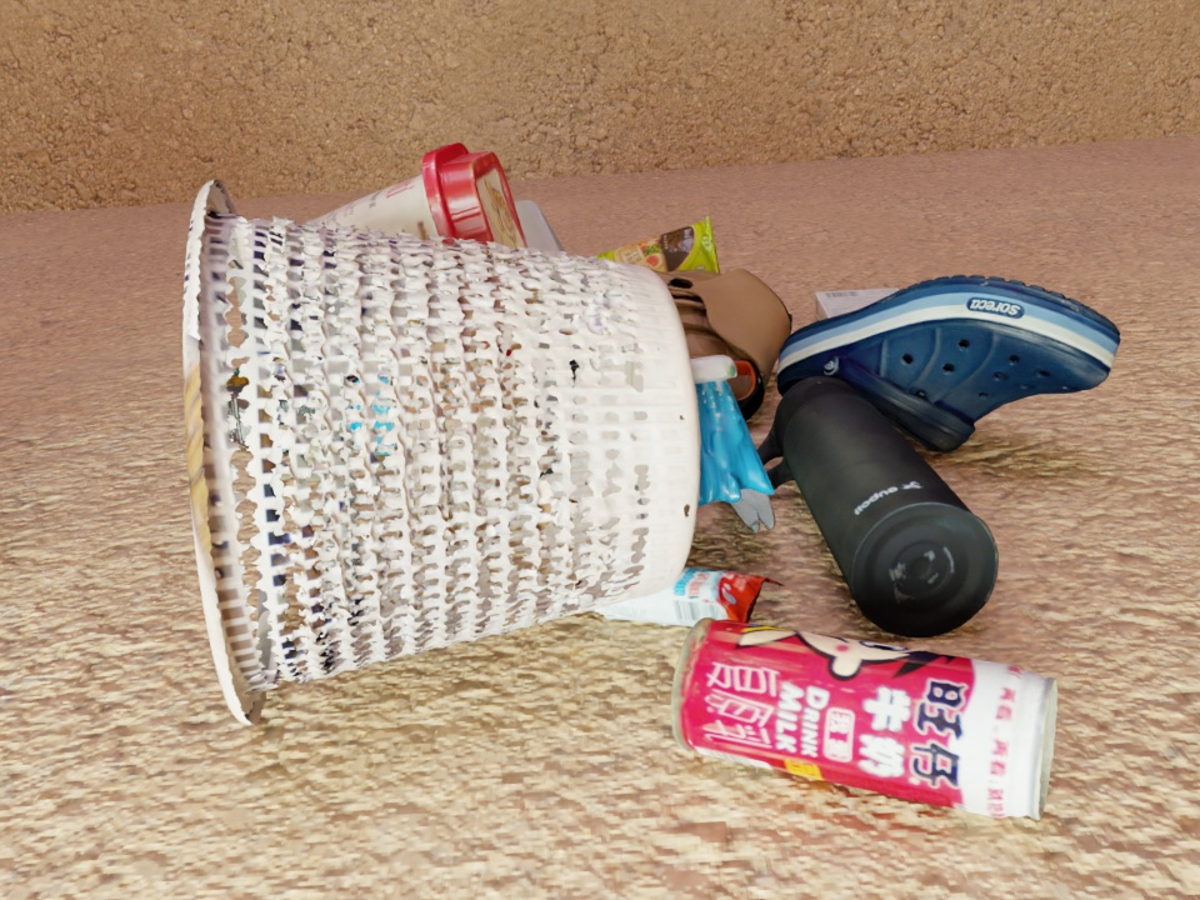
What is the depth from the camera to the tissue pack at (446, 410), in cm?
82.2
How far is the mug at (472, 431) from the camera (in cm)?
71.1
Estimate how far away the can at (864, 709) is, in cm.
42.5
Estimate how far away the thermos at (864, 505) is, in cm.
63.3
